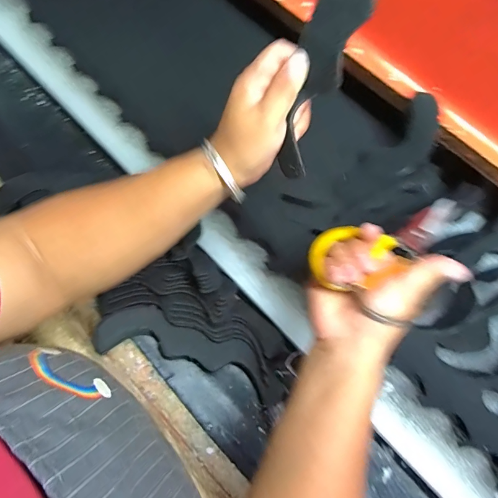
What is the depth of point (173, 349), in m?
0.420
